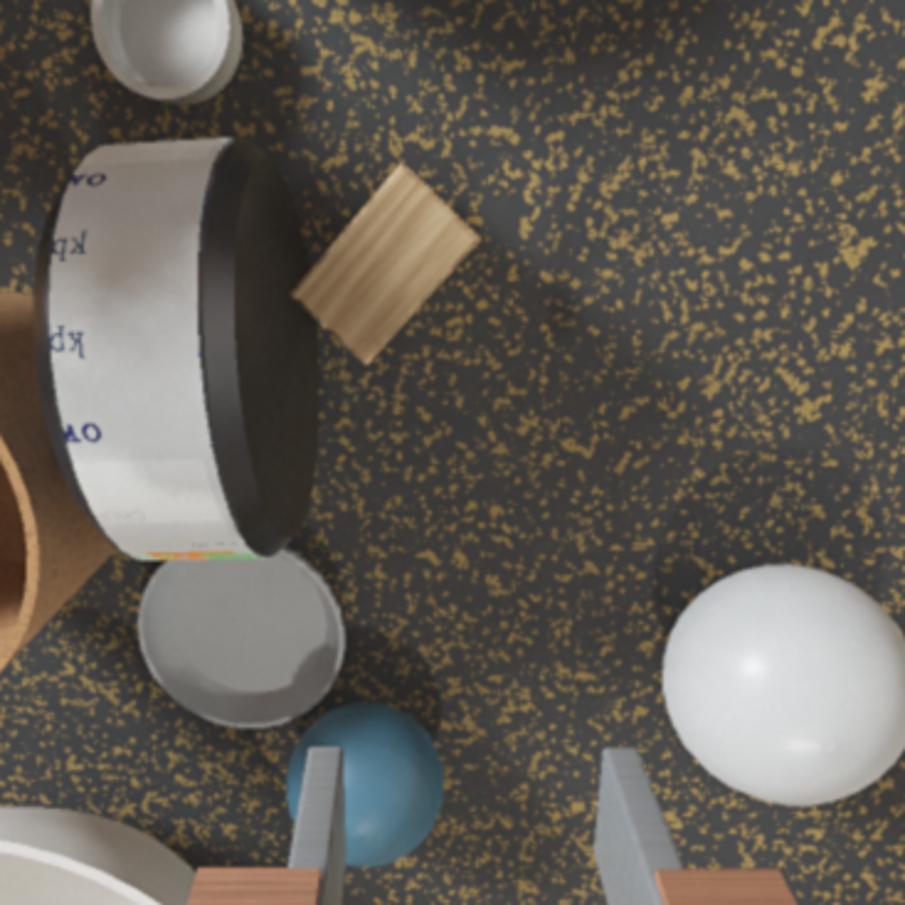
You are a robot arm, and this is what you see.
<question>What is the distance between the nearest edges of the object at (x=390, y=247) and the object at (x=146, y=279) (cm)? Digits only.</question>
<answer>0.4</answer>
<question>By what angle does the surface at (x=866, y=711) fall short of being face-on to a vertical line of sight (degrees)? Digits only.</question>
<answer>23</answer>
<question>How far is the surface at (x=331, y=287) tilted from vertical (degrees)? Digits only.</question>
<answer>90</answer>
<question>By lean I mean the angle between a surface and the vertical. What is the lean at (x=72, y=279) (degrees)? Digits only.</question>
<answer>66</answer>
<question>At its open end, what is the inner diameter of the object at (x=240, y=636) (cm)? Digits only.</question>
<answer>5.5</answer>
